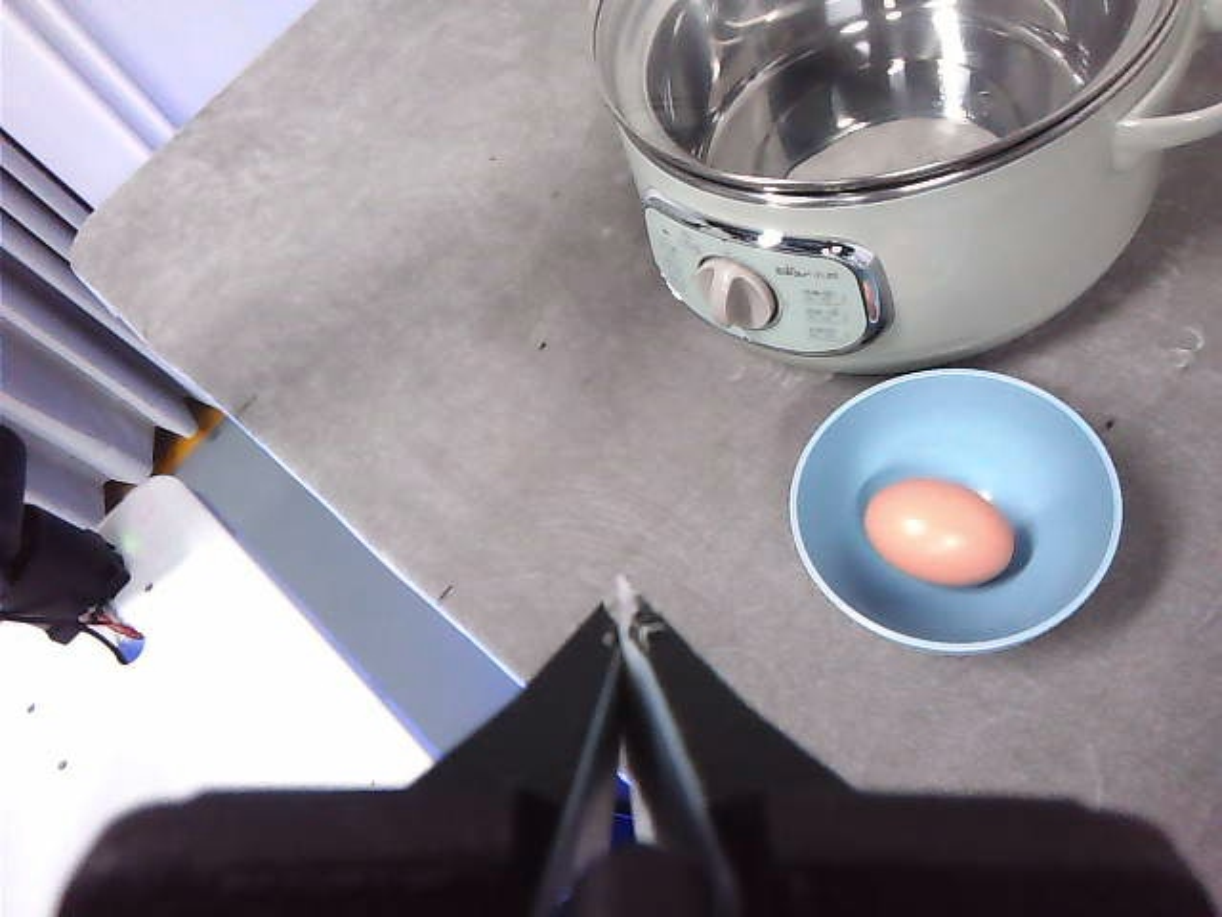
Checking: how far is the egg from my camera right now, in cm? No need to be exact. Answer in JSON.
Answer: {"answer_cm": 35}
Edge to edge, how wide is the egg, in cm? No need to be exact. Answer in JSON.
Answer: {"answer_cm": 4}
